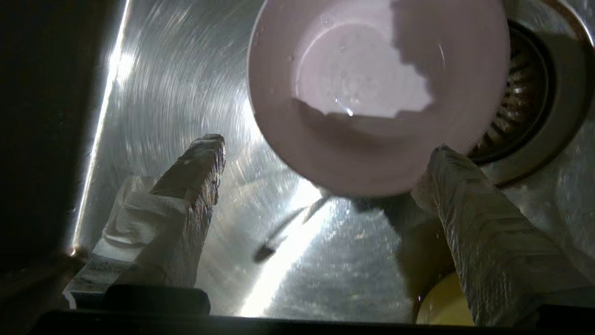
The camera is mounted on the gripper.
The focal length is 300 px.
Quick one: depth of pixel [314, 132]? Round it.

The camera is 19 cm from pixel [314, 132].

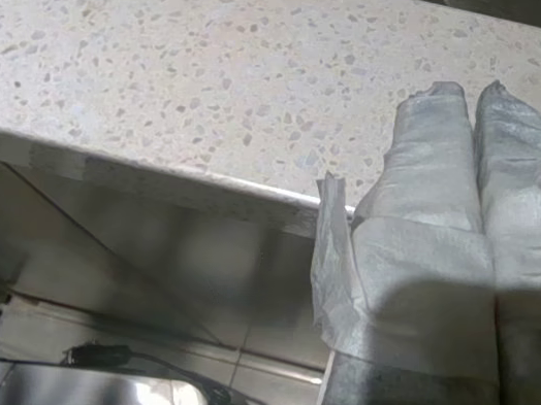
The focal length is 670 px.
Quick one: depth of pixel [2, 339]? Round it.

The camera is 110 cm from pixel [2, 339].

